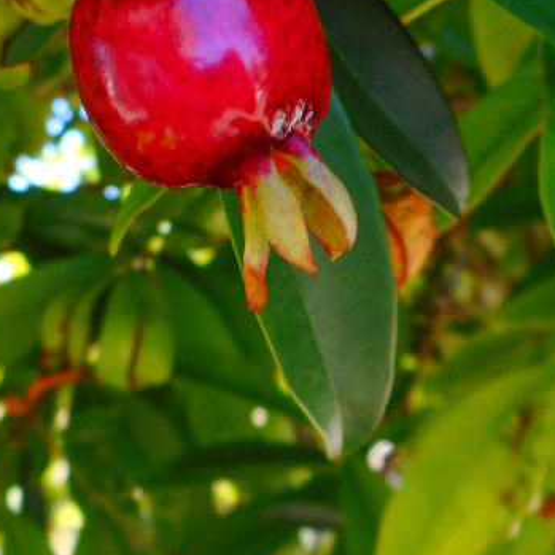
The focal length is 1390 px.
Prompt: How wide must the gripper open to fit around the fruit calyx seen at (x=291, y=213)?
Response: 1.1 cm

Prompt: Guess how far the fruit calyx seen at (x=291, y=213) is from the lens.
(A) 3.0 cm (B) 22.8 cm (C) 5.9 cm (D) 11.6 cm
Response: (D)

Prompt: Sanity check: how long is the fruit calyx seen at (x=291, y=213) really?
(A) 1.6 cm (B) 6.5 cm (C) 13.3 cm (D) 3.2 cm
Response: (A)

